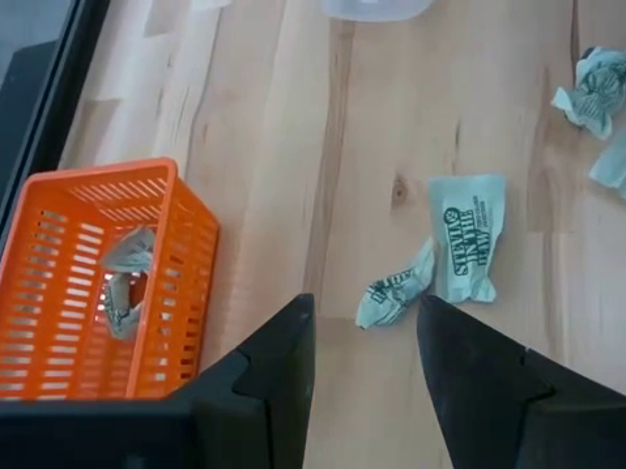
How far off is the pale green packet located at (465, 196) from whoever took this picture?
Along the camera's viewing axis, the pale green packet located at (465, 196) is 20.1 cm out.
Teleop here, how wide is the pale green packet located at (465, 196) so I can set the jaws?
To grasp the pale green packet located at (465, 196), the gripper must open about 2.7 cm.
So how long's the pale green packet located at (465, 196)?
Measured end to end, the pale green packet located at (465, 196) is approximately 5.8 cm.
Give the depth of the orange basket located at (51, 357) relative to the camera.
The orange basket located at (51, 357) appears at a camera distance of 24.7 cm.
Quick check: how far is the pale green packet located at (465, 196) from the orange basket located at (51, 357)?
The segment joining the pale green packet located at (465, 196) and the orange basket located at (51, 357) has a length of 24.9 cm.
